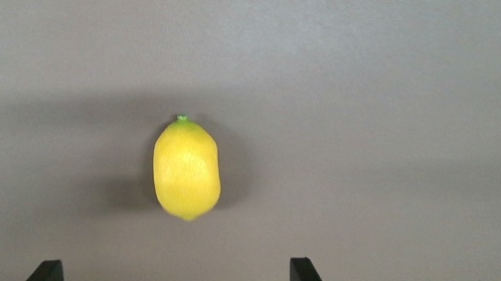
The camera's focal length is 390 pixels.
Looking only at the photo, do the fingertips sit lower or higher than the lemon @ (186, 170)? Lower
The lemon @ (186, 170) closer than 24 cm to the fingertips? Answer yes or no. Yes
